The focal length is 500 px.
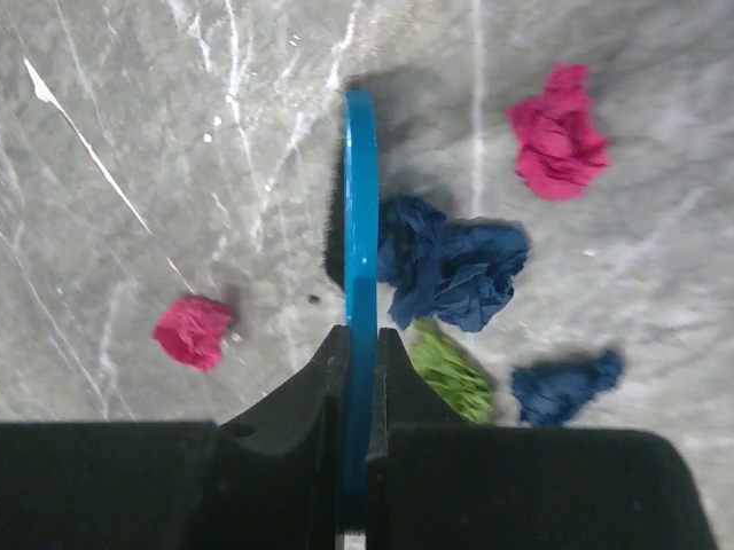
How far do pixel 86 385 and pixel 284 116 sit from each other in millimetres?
284

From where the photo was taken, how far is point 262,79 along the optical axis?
8.33 inches

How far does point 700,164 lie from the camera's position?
0.579 ft

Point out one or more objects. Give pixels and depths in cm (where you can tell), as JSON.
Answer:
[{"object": "small blue hand brush", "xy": [359, 218]}, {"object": "dark blue scrap", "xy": [453, 269], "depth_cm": 21.0}, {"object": "green scrap", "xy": [451, 369], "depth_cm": 25.5}]

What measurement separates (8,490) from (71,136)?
0.274 m

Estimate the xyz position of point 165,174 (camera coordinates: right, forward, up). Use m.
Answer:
(-0.101, 0.254, 0.051)

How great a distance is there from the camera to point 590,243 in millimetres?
205

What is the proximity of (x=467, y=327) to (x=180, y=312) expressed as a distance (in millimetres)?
160

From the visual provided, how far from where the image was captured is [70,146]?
26.3cm

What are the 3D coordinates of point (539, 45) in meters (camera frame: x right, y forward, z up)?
(0.061, 0.173, 0.082)

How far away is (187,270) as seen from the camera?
11.22 inches

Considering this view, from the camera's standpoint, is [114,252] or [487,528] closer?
[487,528]

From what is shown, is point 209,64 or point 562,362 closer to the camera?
point 209,64

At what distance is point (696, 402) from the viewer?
22.9 cm

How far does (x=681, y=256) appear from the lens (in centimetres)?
19.6

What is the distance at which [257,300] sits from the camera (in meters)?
0.281

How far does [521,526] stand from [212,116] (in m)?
0.231

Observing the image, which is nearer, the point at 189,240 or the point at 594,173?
the point at 594,173
